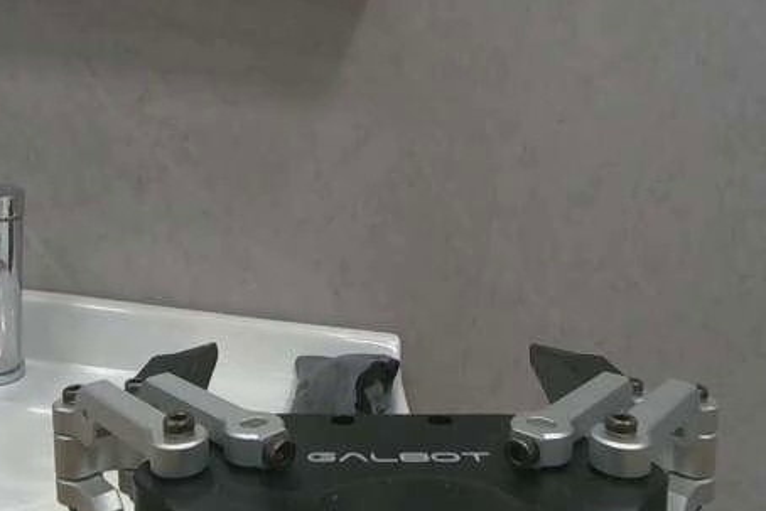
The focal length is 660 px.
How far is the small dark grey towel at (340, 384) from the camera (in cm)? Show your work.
Actual size ≈ 8.9 cm
Endpoints: (297, 384), (392, 384)
Size in pixels = 392 − 297 = 95 px
Depth = focal length × actual size / size in pixels = 660 × 8.9 / 95 = 61.8 cm
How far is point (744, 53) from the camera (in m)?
0.658
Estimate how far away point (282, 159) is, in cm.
68.0
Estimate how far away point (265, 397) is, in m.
0.659
